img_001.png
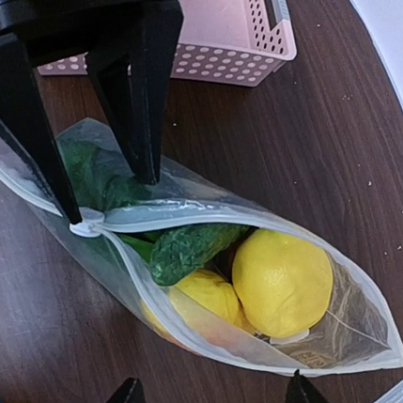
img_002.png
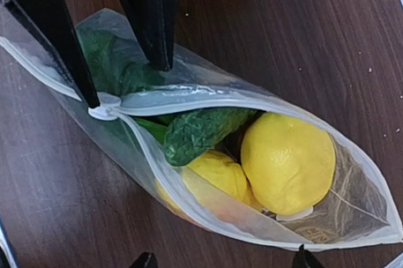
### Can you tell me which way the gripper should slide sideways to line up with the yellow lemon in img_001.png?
right

